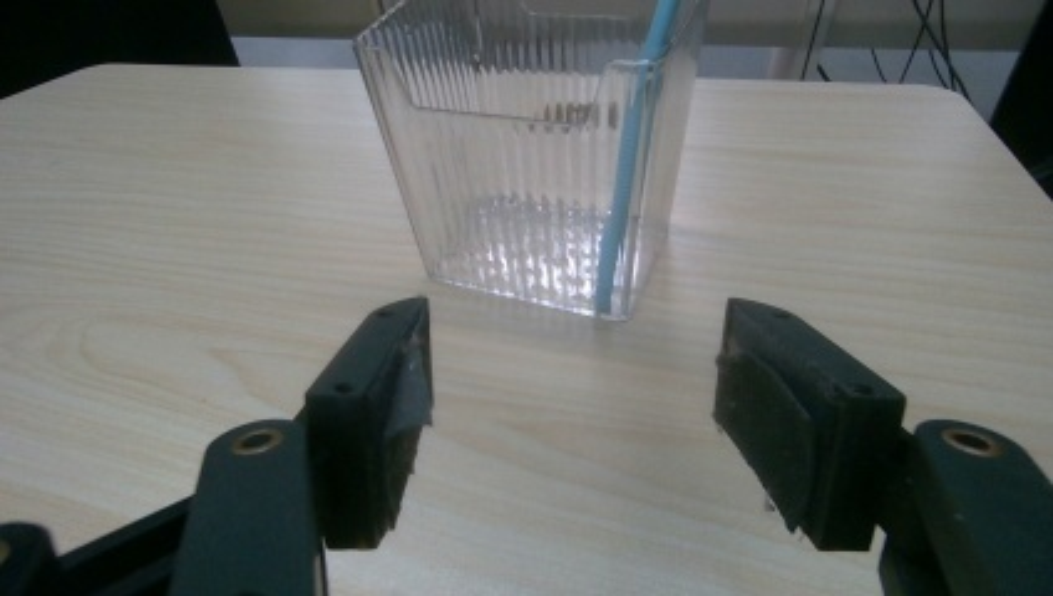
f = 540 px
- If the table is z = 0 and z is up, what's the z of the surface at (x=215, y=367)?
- 0.0 cm
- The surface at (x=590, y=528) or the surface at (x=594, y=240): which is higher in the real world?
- The surface at (x=594, y=240)
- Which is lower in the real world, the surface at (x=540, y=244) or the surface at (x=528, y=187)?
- The surface at (x=540, y=244)
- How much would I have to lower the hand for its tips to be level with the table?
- 7.7 cm
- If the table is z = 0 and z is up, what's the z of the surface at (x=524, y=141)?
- 7.9 cm
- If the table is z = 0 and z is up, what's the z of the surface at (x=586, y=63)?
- 7.4 cm
